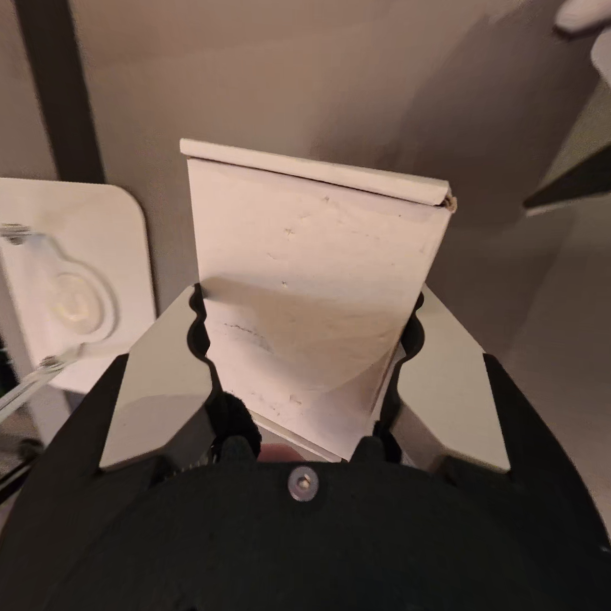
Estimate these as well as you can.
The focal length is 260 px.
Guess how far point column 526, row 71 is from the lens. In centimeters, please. ~15.5 cm.
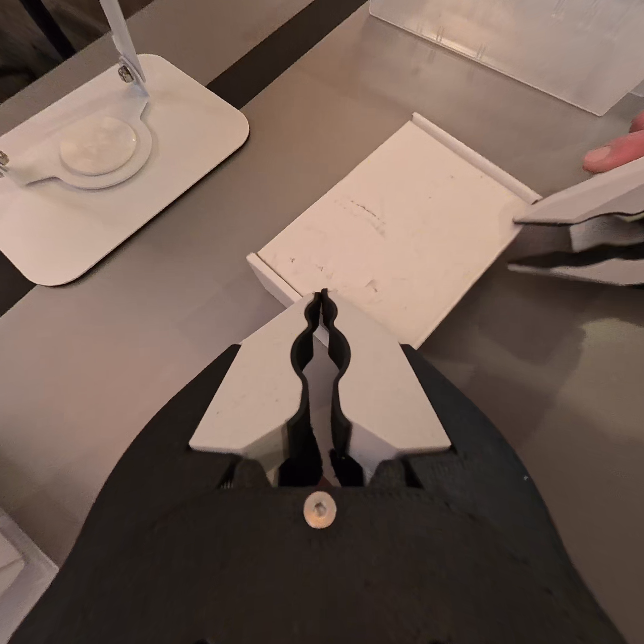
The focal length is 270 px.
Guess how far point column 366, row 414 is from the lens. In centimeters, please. ~7.1 cm.
